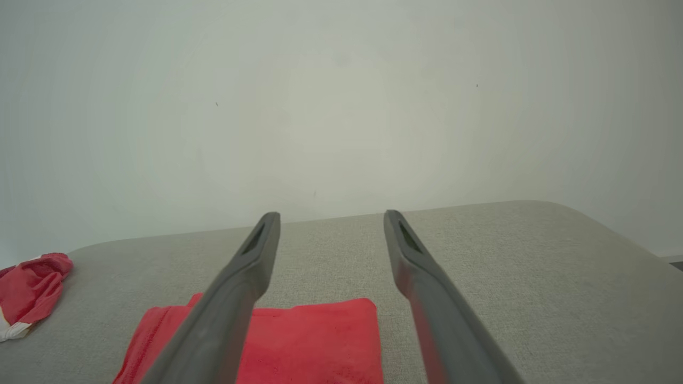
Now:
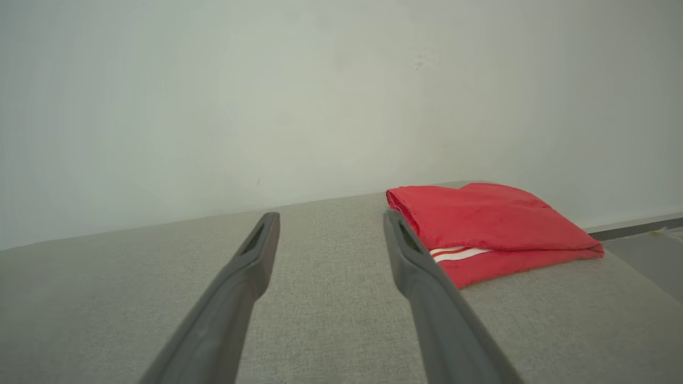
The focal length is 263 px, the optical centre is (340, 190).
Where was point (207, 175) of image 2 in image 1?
[270, 187]
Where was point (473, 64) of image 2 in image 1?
[532, 85]
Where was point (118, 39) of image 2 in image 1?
[205, 66]
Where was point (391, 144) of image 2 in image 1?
[446, 163]
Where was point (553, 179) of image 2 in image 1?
[620, 203]
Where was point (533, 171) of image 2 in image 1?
[599, 194]
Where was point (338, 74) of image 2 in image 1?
[396, 96]
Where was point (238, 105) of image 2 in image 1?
[302, 124]
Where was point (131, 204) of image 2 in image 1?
[201, 210]
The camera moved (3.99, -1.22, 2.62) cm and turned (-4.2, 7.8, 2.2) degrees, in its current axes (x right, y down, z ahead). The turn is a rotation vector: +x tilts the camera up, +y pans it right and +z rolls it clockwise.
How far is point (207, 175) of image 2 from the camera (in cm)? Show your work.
In image 1: (270, 187)
Lens distortion: small
Without the rotation = (270, 187) rotated by (4.2, -7.8, -2.2) degrees = (229, 171)
Disparity in x = 229 - 207 = 22 px
Pixels from centre = 229 - 340 = -111 px
Depth = (focal length * move right - pixels from centre * move ahead) / disparity = (263 * 3.99 - (-111) * 2.62) / 22 = (1049.37 - (-290.82)) / 22 = 1340.19 / 22 = 60.9 cm
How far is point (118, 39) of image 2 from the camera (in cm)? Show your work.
In image 1: (205, 66)
Lens distortion: too large to triangulate
Estimated depth ~ 48.0 cm
